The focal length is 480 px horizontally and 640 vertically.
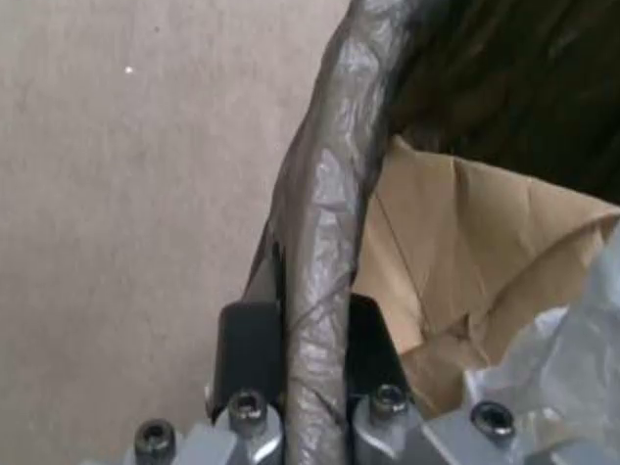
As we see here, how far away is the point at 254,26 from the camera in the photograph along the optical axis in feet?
2.057

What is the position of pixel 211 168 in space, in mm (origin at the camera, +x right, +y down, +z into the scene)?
(-111, -53, 529)

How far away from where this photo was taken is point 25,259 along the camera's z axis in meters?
0.459

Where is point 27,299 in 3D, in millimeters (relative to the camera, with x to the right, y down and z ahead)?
(-281, 49, 443)

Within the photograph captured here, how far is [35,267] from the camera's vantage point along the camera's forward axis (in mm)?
457

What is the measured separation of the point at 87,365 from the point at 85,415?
3.6cm

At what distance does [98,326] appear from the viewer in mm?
441

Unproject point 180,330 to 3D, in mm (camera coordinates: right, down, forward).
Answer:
(-126, 71, 451)

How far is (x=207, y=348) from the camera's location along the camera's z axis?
1.463ft

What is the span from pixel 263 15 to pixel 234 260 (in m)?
0.280

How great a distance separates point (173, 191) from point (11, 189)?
0.589ft

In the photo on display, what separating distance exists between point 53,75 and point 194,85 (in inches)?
6.88

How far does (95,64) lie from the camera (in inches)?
22.64

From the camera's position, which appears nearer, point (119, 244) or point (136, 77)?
point (119, 244)

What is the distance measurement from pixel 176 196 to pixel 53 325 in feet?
0.528

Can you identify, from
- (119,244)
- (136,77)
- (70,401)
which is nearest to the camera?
(70,401)

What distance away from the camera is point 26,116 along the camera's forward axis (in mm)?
531

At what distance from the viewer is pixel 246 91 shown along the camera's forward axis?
0.579m

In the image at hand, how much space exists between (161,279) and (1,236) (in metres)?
0.176

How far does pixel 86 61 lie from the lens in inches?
22.64

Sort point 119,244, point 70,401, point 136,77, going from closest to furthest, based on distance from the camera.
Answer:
point 70,401 → point 119,244 → point 136,77
